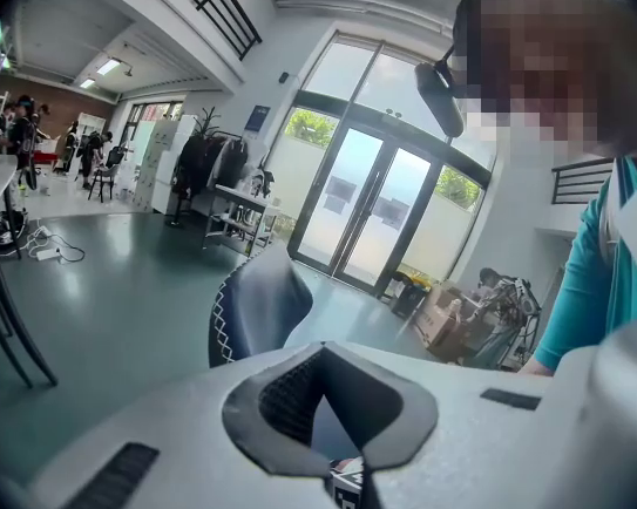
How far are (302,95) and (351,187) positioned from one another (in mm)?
1928

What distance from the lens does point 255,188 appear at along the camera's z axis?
7.015 feet

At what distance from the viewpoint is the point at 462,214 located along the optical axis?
238.8 centimetres

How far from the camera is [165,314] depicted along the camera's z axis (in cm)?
97.2

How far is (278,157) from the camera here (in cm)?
280.6

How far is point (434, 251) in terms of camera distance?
257.2 cm

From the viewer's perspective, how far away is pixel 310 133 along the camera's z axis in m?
2.655

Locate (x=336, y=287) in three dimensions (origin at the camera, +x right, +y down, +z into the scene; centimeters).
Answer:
(26.2, 50.1, 259.8)

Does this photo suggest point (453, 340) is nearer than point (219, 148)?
Yes

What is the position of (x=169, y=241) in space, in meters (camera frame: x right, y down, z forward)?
(-1.844, -0.166, 1.825)

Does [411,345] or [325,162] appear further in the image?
[325,162]

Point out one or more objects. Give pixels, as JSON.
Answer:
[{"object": "backrest", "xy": [258, 304]}]

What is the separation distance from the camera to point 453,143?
2.221 meters

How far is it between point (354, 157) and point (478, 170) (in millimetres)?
2113

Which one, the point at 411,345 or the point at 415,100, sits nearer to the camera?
the point at 411,345

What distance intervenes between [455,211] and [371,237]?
150.0 cm

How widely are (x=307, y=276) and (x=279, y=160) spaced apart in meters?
2.030

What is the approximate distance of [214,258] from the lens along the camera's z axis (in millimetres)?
1931
